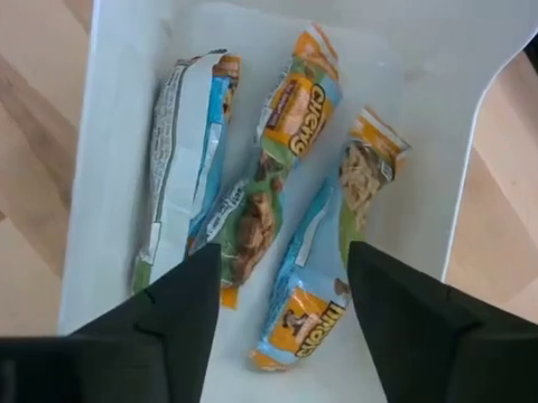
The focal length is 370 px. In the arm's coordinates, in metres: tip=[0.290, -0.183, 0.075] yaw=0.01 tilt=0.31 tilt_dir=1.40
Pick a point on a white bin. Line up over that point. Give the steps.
White bin: pixel (425, 49)
Going straight down, the gripper lands at: (274, 234)
Offset right in the image ≈ 0.074 m
Offset up in the image ≈ 0.088 m
Image right, in the arm's axes = (cos(yaw), sin(yaw)) = (cos(0.01), sin(0.01)) = (1.000, 0.010)
Image up, in the arm's axes = (-sin(yaw), cos(yaw)) = (-0.010, 1.000)
Move = offset right · image right + offset up · image up = 0.074 · (1.000, 0.010) + 0.088 · (-0.010, 1.000) = (0.073, 0.089) m
Target = tip + move = (0.290, -0.183) + (0.073, 0.089) = (0.363, -0.094) m
Distance to move = √(0.073² + 0.089²) = 0.115 m
Already lined up (within 0.02 m)? 0.115 ≥ 0.02, so no
